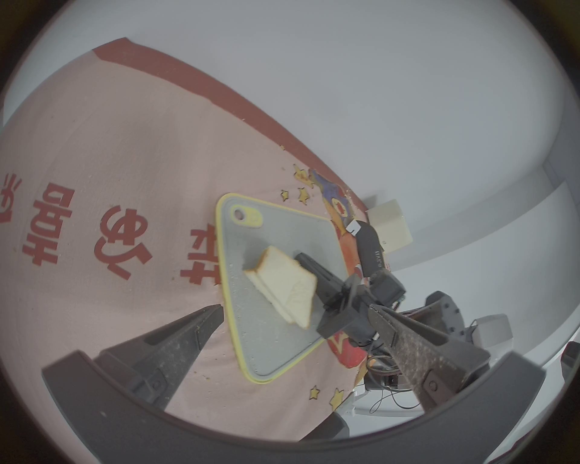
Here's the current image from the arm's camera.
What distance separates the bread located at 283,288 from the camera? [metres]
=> about 0.150 metres
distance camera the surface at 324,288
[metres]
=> about 0.184 metres
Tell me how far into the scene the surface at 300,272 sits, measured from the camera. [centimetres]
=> about 16.6 centimetres
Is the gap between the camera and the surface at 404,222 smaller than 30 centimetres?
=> no
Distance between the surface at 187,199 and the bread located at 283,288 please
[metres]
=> about 0.126 metres
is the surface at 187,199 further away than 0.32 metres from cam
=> no
